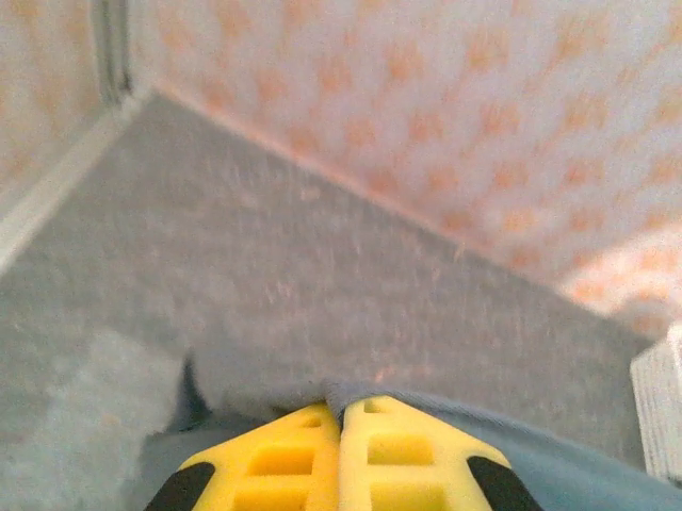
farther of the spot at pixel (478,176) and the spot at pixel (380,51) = spot at pixel (478,176)
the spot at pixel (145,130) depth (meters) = 0.585
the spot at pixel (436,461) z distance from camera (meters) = 0.064
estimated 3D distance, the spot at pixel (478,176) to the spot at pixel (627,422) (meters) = 0.483
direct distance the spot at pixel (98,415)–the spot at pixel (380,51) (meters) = 0.507
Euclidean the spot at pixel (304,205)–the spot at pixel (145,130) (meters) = 0.246
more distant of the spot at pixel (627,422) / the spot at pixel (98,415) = spot at pixel (627,422)
